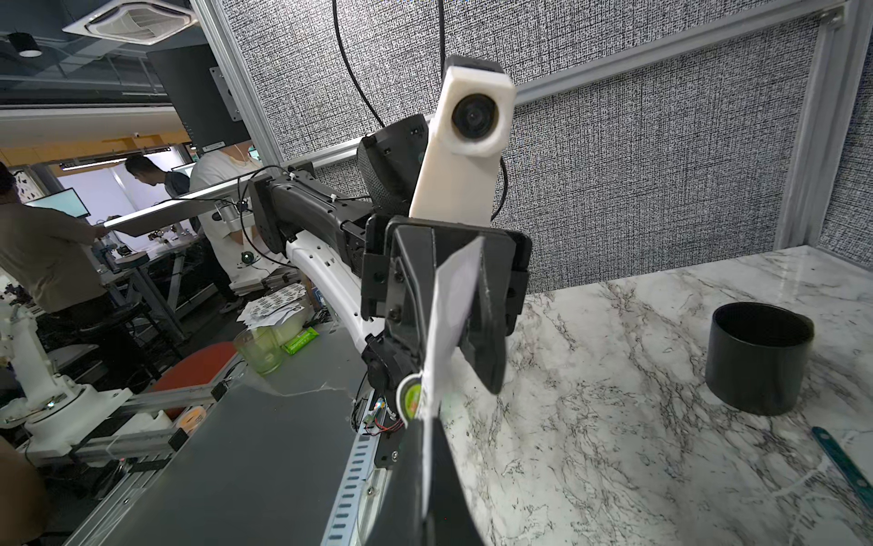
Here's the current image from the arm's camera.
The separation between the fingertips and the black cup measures 17.6 inches.
